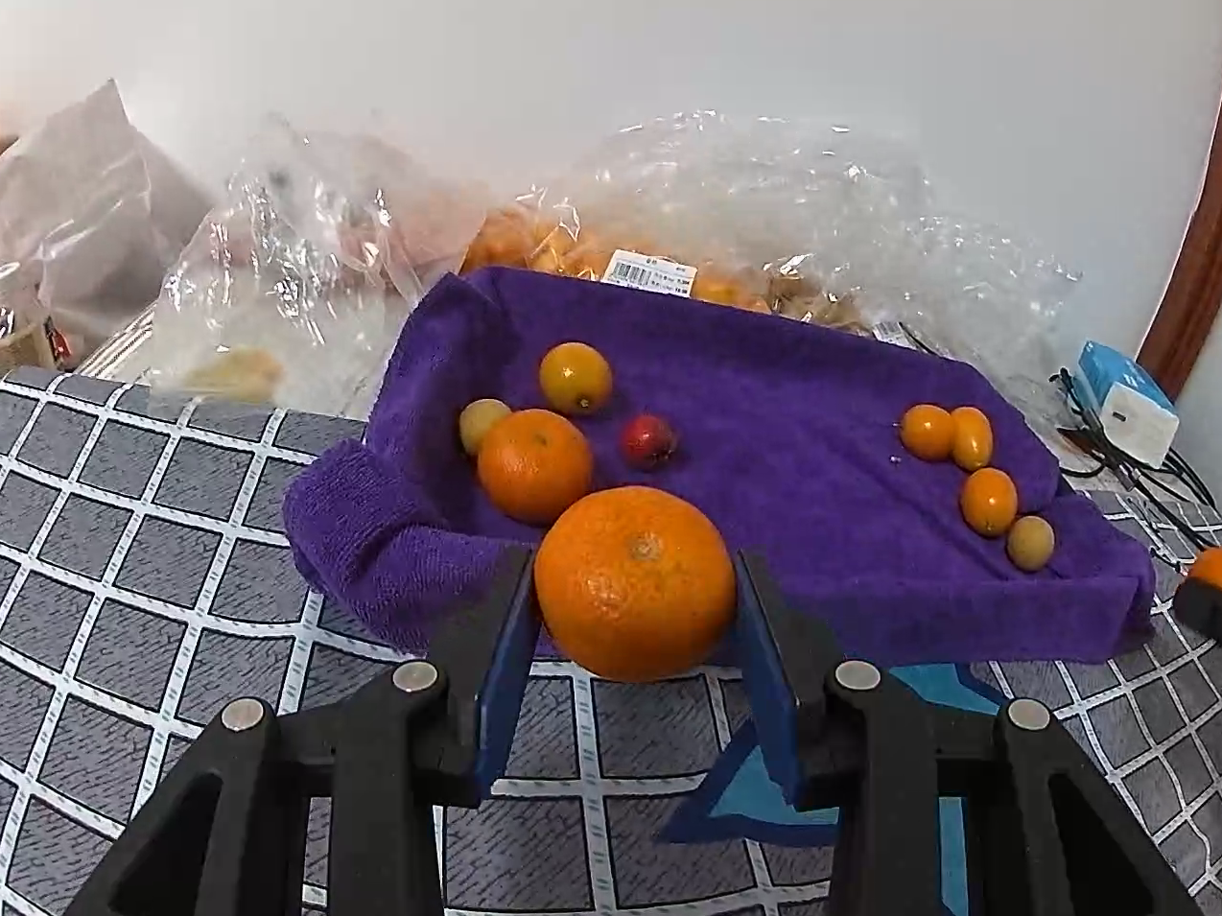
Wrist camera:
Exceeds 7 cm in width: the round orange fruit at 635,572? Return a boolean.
False
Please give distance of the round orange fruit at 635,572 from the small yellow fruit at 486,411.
13.7 cm
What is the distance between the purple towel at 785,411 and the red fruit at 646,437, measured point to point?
10.7 cm
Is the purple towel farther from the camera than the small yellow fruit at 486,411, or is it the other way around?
The purple towel
